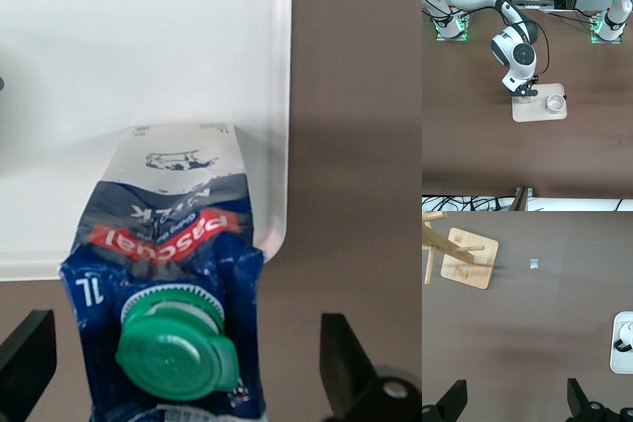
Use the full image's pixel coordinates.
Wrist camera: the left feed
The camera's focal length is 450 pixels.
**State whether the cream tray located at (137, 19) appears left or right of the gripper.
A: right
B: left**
B

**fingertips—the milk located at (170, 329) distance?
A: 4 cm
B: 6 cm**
A

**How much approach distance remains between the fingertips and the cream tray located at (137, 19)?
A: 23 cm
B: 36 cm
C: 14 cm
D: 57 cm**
C

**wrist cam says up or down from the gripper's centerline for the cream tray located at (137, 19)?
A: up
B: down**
A

